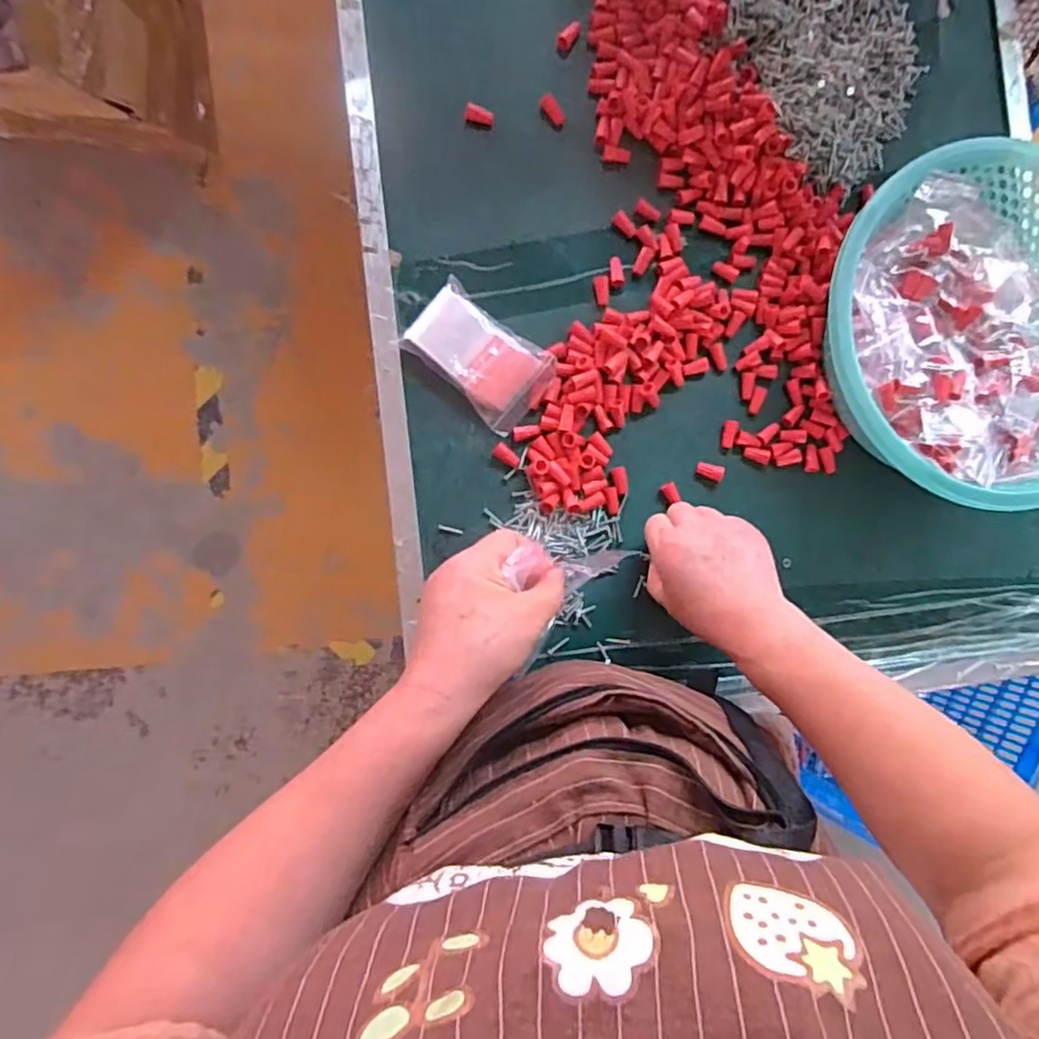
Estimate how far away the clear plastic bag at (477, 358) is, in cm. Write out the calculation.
Opposite edges: (423, 309), (534, 405)
Physical size ≈ 11.8 cm
Size in pixels = sqrt((534 - 423)^2 + (405 - 309)^2) = 147 px
Focal length ≈ 670 px
Depth = focal length * physical size / size in pixels = 670 * 11.8 / 147 = 53.8 cm
